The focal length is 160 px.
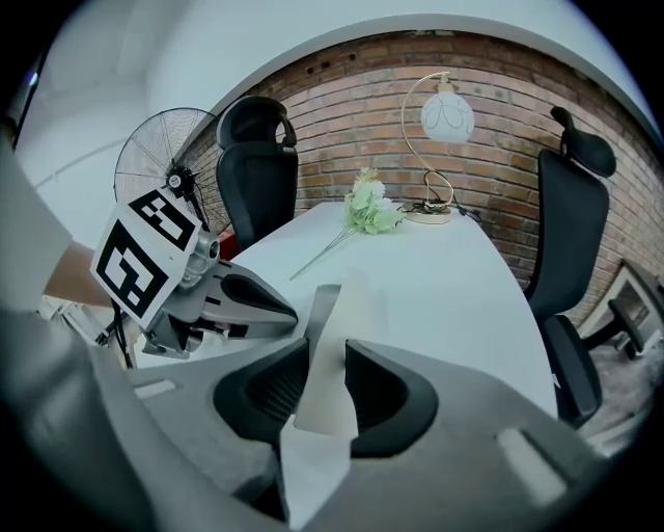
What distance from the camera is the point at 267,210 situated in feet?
1.60

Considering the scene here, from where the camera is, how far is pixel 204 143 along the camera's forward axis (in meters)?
0.90

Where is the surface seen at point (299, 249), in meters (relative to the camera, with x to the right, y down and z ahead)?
(-0.073, -0.032, 0.356)

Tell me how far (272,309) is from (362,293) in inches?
4.87

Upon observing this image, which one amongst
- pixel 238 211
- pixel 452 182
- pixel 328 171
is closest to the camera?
pixel 238 211

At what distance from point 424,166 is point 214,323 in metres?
0.73

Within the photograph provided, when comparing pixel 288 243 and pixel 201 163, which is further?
pixel 201 163

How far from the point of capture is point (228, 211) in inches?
13.37

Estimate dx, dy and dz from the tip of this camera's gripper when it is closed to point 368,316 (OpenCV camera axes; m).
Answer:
(0.053, 0.012, 0.079)

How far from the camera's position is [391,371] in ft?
0.20

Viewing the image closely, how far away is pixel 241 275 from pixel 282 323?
0.235ft

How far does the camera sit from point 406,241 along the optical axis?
1.060 ft

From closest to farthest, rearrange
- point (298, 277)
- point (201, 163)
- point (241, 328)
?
point (241, 328)
point (298, 277)
point (201, 163)

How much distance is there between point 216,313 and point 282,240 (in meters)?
0.32

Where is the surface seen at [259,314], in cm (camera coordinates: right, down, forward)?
(-6.8, 4.8, 14.0)

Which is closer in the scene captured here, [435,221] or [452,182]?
[435,221]

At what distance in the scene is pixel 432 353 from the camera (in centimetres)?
13.5

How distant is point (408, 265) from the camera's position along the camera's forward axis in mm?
257

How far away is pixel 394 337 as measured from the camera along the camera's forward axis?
15.9cm

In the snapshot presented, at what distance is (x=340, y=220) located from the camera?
0.47m

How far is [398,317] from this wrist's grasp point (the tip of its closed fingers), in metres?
0.12

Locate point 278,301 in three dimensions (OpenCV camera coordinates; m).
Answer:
(-0.061, 0.044, 0.174)

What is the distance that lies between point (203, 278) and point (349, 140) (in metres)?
0.71

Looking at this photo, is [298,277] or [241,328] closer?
[241,328]

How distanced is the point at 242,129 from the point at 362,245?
469mm

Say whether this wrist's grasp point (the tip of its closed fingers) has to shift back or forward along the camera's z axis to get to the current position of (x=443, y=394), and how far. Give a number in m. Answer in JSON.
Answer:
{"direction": "back", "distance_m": 0.065}

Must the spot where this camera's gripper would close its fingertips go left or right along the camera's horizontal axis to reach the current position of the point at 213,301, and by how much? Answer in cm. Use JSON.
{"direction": "left", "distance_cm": 9.8}
